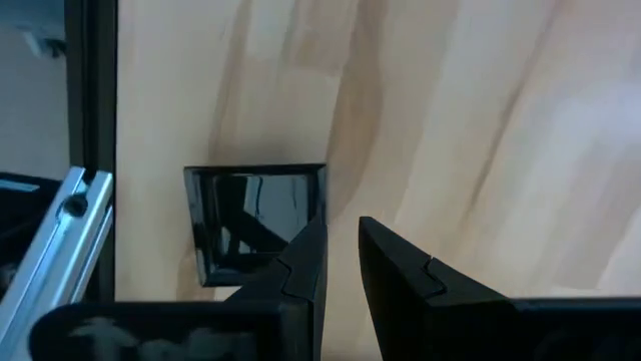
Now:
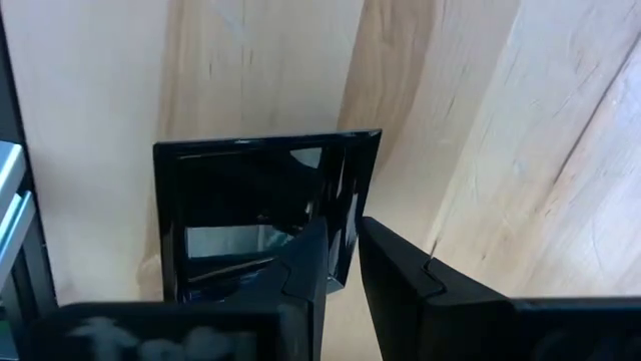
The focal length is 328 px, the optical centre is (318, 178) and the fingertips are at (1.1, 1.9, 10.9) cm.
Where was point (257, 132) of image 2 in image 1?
[269, 161]
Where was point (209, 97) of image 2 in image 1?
[241, 135]
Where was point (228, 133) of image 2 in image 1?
[252, 160]
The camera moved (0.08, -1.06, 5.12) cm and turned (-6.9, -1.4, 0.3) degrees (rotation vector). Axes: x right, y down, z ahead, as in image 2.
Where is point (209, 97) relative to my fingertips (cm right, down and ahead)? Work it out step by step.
Match in image 1: (241, 135)
Lens distortion: small
Without the rotation = (241, 135) rotated by (6.9, 1.4, -0.3) degrees = (247, 95)
Disparity in x = 247 − 209 = 38 px
Pixels from centre = 247 − 318 = -71 px
Depth = (focal length × move right − pixels from centre × move ahead) / disparity = (328 × 0.08 − (-71) × 5.12) / 38 = (26.24 − (-363.52)) / 38 = 389.76 / 38 = 10.3 cm
Right of the camera = (x − centre x) × depth / focal length = (209 − 318) × 10.3 / 328 = -3.4 cm
Down from the camera = (y − centre y) × depth / focal length = (97 − 178) × 10.3 / 328 = -2.5 cm
From the fingertips = (right, down, depth) − fingertips = (-3.4, -2.5, 10.3) − (1.1, 1.9, 10.9) = (-4.5, -4.4, -0.6) cm
Between the fingers? no
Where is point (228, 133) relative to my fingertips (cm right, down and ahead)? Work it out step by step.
Match in image 1: (252, 160)
Lens distortion: small
Without the rotation = (252, 160) rotated by (6.9, 1.4, -0.3) degrees = (259, 120)
Disparity in x = 259 − 228 = 31 px
Pixels from centre = 259 − 318 = -59 px
Depth = (focal length × move right − pixels from centre × move ahead) / disparity = (328 × 0.08 − (-59) × 5.12) / 31 = (26.24 − (-302.08)) / 31 = 328.32 / 31 = 10.6 cm
Right of the camera = (x − centre x) × depth / focal length = (228 − 318) × 10.6 / 328 = -2.9 cm
Down from the camera = (y − centre y) × depth / focal length = (133 − 178) × 10.6 / 328 = -1.5 cm
From the fingertips = (right, down, depth) − fingertips = (-2.9, -1.5, 10.6) − (1.1, 1.9, 10.9) = (-4.0, -3.4, -0.3) cm
Between the fingers? no
